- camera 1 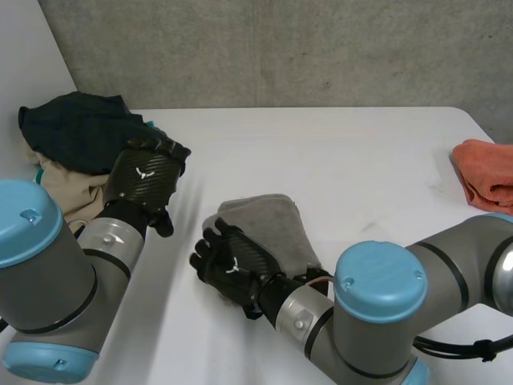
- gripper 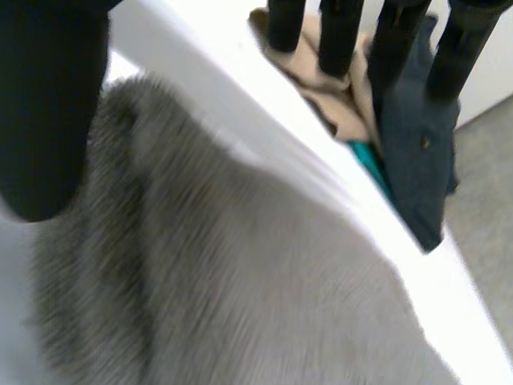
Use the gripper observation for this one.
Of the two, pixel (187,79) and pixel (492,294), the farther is pixel (492,294).
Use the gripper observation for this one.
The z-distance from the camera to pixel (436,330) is 39.8 centimetres.
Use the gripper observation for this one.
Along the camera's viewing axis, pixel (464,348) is 43.6 centimetres out.
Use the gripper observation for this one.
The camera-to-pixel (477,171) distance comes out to 77.6 centimetres.
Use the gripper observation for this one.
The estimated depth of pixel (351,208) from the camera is 40.0 centimetres.
